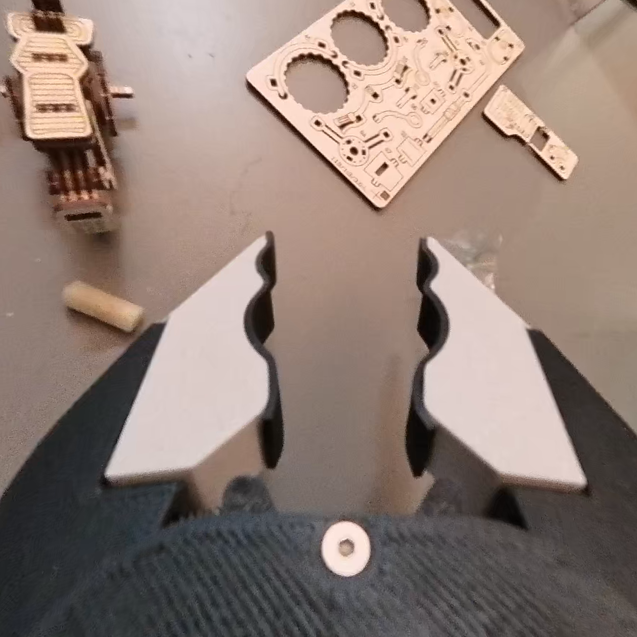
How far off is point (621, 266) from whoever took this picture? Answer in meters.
Roughly 0.233 m.
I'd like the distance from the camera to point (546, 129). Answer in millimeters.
Estimated at 225 mm.
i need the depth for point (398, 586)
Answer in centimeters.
It's 5.0 cm away.
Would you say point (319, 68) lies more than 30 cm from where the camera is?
no
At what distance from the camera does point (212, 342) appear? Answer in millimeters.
Estimated at 90 mm.
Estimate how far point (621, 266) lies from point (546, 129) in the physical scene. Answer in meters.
About 0.098 m.
